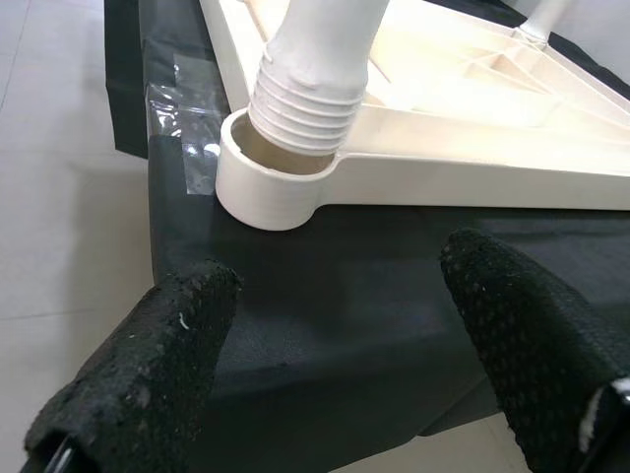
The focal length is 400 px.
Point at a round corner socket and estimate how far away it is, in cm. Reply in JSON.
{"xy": [270, 199], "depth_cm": 18.4}
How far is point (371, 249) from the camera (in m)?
0.208
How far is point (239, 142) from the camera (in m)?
0.196
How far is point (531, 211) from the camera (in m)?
0.291
